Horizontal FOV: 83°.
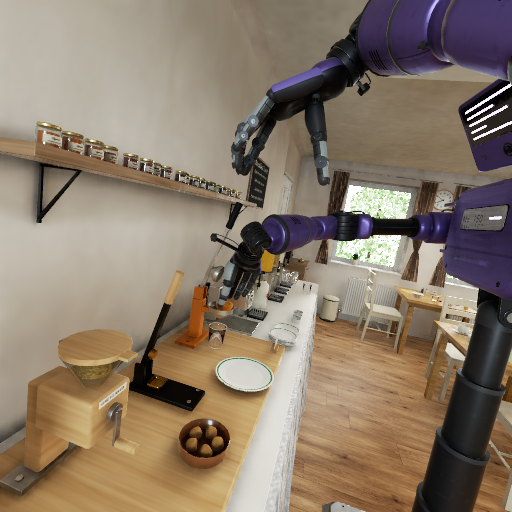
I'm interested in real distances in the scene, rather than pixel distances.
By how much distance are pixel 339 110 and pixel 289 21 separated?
1.20 meters

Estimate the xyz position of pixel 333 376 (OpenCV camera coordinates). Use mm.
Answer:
(783, 1217, 2892)

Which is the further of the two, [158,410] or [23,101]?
[158,410]

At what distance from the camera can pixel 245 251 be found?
40.61 inches

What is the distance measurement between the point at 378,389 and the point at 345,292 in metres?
1.92

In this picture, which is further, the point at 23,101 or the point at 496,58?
the point at 23,101

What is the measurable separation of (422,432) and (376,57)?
2.73 meters

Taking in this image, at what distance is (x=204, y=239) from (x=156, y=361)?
2.336 ft

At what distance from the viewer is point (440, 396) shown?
2756mm

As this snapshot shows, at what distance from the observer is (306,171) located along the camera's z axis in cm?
461.9

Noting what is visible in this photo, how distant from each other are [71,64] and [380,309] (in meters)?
4.12

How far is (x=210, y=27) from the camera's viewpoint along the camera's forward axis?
1203 millimetres

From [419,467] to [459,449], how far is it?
4.424ft

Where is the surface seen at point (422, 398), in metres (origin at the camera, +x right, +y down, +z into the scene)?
(1.605, 1.373, 2.758)

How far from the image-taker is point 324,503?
5.133 ft

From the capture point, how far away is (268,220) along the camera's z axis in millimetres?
1010

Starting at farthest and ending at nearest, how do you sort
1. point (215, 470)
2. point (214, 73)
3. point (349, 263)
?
point (349, 263)
point (214, 73)
point (215, 470)

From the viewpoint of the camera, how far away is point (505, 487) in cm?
187.1

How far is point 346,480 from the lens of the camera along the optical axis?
1.73m

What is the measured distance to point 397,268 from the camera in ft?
15.07

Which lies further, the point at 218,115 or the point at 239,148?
the point at 218,115

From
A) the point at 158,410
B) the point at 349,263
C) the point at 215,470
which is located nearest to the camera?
the point at 215,470

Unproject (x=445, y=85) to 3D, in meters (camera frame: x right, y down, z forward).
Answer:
(1.238, -1.114, 1.870)
